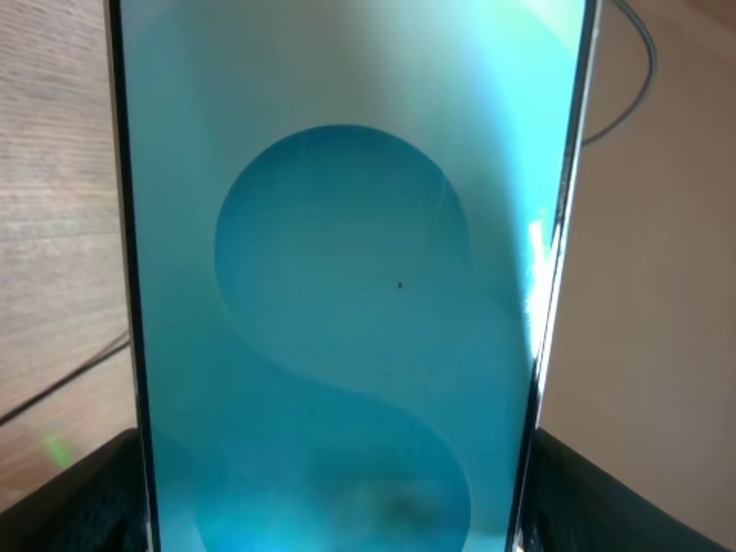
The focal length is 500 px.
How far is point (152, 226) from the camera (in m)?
0.079
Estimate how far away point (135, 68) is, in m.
0.072
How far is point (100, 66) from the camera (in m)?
0.189
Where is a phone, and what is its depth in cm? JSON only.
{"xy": [348, 131], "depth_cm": 7.6}
